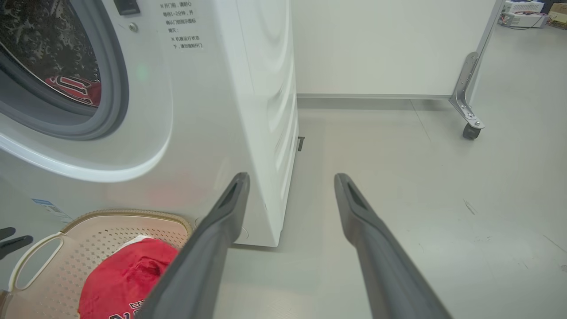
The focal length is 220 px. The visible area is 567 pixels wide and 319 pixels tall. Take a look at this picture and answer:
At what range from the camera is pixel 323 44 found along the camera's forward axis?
2.489 ft

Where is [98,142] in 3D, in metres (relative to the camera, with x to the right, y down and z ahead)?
(-0.299, -0.051, 0.343)

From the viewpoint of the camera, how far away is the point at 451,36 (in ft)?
2.200

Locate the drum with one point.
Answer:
(44, 35)

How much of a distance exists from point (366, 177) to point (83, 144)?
25.97 inches

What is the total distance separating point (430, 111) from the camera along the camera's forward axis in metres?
0.868

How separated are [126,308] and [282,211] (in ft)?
1.151

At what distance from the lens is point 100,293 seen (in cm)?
38.8

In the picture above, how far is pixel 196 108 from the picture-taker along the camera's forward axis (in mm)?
250

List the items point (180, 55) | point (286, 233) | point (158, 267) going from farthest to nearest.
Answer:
point (286, 233)
point (158, 267)
point (180, 55)

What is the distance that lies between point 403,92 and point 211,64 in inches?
32.91

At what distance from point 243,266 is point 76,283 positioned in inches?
13.63

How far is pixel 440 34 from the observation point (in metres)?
0.672

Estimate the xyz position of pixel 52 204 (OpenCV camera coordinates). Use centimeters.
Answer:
(-54.6, 7.2, 48.9)

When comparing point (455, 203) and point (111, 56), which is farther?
point (455, 203)

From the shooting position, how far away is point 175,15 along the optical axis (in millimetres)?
188

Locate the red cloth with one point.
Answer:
(73, 89)

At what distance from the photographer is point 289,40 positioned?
56.3cm

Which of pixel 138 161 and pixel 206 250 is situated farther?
pixel 138 161
